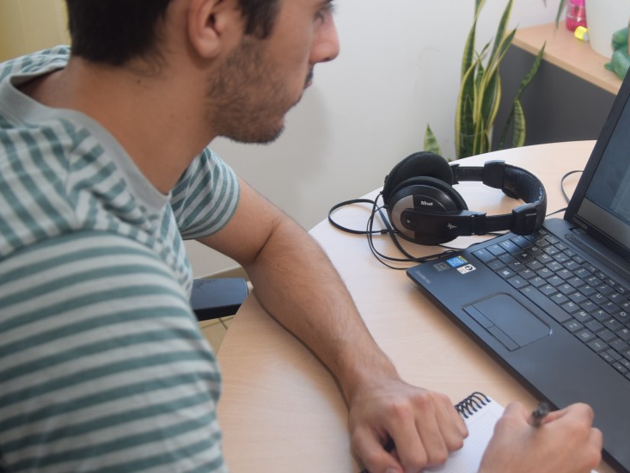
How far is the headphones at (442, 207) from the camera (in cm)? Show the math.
Edge pixels: (381, 198), (546, 198)
Physical span ≈ 24.0 cm
Apparent span = 546 − 381 = 165 px
Focal length ≈ 770 px
Distance from the camera = focal length × physical span ÷ apparent span = 770 × 24.0 ÷ 165 = 112.0 cm
